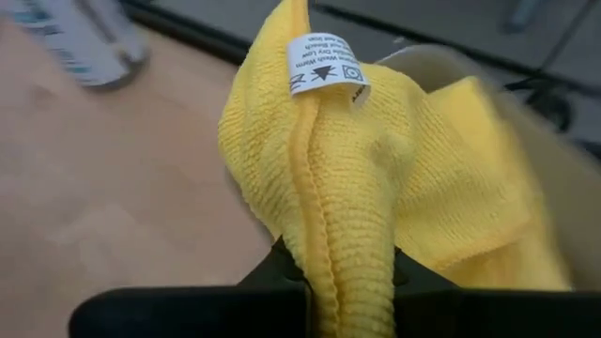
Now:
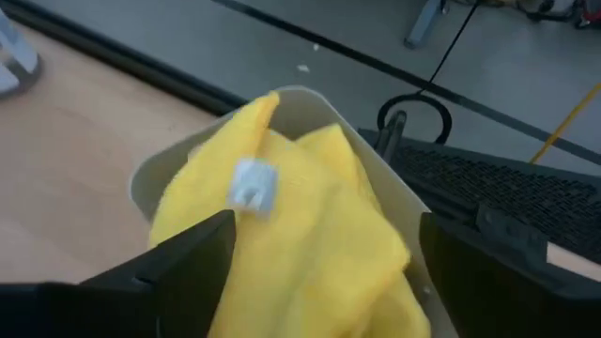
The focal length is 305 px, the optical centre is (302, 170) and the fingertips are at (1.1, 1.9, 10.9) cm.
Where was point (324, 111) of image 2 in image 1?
[450, 69]
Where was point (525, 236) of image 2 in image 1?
out of view
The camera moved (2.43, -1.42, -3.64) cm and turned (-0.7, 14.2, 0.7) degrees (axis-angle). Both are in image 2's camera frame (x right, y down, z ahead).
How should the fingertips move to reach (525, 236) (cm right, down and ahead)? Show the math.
In image 1: out of view, so can't triangulate
Depth: about 24.9 cm
Right of the camera: about 18.5 cm
Down from the camera: about 5.4 cm
From the fingertips = (right, down, depth) - fingertips = (18.5, 5.4, 24.9) - (1.1, 1.9, 10.9) = (17.4, 3.5, 14.0) cm
Between the fingers? no
